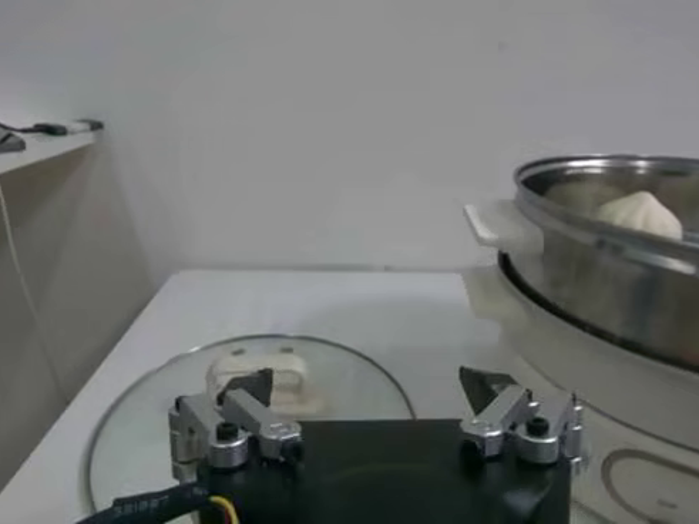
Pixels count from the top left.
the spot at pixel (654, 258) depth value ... 26.1 centimetres
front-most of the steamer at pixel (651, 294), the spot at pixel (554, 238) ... The steamer at pixel (651, 294)
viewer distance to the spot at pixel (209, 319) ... 59.1 centimetres
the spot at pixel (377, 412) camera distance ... 43.9 centimetres
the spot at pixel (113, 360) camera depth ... 50.8 centimetres
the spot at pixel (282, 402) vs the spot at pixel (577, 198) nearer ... The spot at pixel (282, 402)
